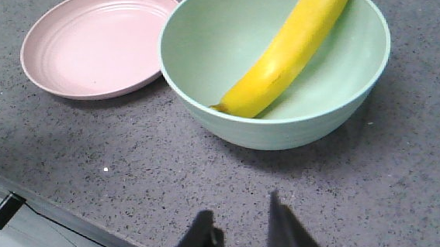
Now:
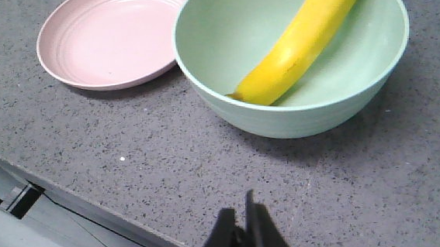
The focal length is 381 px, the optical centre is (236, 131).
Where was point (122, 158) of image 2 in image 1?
[105, 168]
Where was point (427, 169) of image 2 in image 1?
[409, 182]
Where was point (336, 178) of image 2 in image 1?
[319, 190]
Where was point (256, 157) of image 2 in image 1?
[241, 168]
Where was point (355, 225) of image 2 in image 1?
[338, 237]
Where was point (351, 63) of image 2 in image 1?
[335, 76]
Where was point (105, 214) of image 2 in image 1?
[87, 225]
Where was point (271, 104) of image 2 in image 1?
[255, 116]
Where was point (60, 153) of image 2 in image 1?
[43, 163]
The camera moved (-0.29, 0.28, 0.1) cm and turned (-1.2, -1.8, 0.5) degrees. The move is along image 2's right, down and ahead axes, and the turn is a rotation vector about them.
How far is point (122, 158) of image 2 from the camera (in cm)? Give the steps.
Match in image 1: (105, 168)
Lens distortion: small
Without the rotation = (105, 168) rotated by (1.2, 1.8, -0.5) degrees = (119, 161)
Disparity in x = 119 - 122 = -3 px, too small to triangulate
Depth ≈ 37.7 cm
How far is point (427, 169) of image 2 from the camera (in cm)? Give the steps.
Match in image 1: (409, 182)
Lens distortion: small
Without the rotation = (409, 182) rotated by (1.2, 1.8, -0.5) degrees = (424, 173)
Disparity in y = 173 - 169 = 4 px, too small to triangulate
Depth ≈ 33.6 cm
